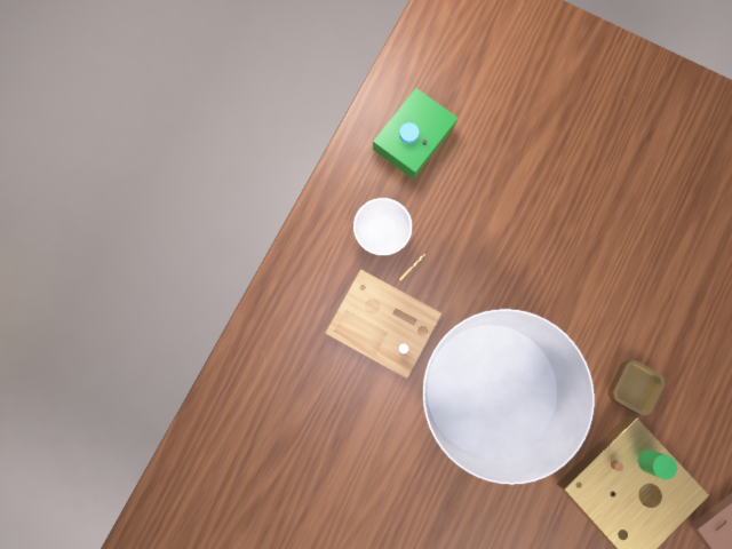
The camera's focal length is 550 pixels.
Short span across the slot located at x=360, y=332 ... 0.04 m
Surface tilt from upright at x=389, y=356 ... 90 deg
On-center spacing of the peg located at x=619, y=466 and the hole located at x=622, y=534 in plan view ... 0.10 m
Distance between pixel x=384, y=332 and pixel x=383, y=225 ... 0.18 m
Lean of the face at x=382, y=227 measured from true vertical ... 90 deg
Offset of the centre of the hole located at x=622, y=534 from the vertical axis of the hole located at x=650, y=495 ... 0.07 m
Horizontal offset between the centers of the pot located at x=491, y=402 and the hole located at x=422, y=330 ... 0.15 m
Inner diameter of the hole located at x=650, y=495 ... 0.04 m
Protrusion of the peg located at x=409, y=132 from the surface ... 0.01 m
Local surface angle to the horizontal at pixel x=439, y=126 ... 0 deg
